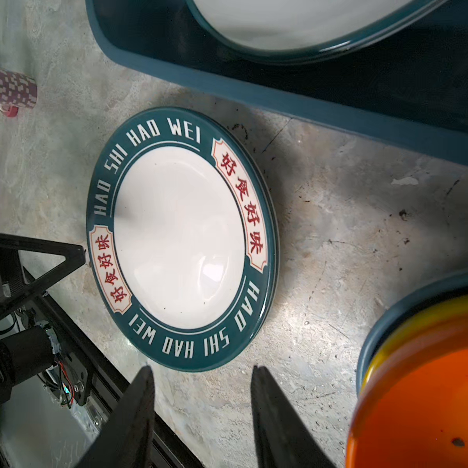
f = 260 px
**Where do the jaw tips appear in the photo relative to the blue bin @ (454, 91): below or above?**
The jaw tips appear below the blue bin @ (454, 91) in the photo.

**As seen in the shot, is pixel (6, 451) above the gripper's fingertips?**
No.

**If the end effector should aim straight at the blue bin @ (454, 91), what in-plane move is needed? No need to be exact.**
Slide 12 cm right and 9 cm up.

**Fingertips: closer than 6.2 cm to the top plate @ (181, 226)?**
no

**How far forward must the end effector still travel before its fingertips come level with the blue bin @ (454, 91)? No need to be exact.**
8 cm ahead.

